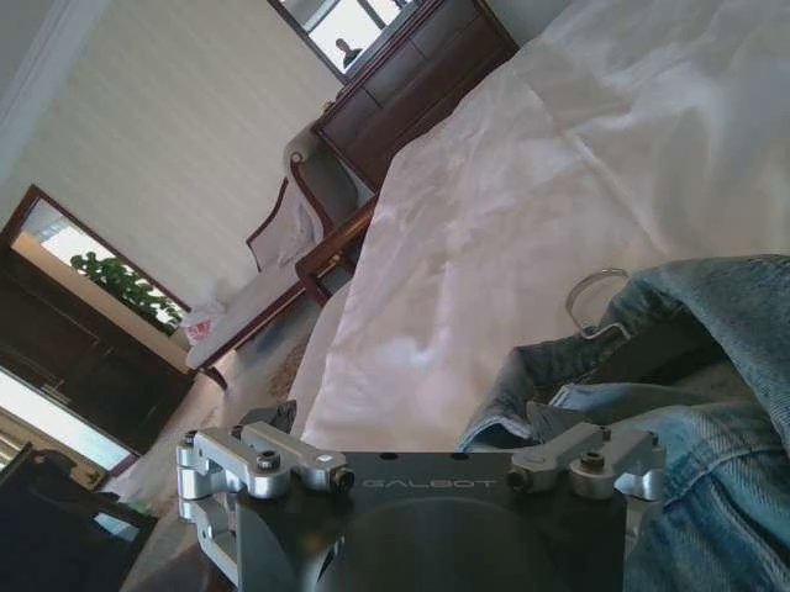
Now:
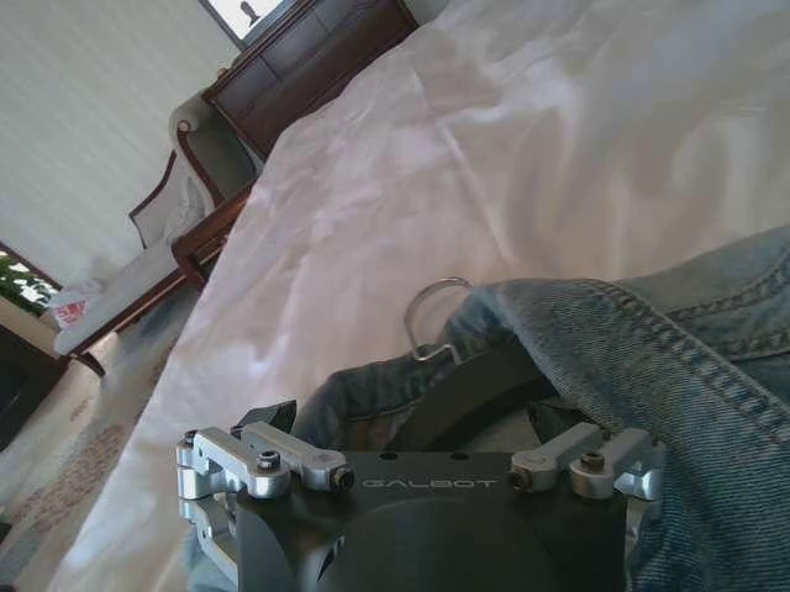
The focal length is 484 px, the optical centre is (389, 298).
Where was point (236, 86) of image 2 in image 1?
[341, 117]
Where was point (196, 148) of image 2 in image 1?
[307, 177]
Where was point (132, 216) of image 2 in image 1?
[249, 242]
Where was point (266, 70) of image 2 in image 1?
[368, 100]
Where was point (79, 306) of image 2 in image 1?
[206, 325]
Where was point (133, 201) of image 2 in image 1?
[249, 229]
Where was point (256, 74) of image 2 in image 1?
[359, 104]
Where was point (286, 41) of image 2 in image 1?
[387, 71]
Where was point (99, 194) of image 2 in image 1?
[221, 224]
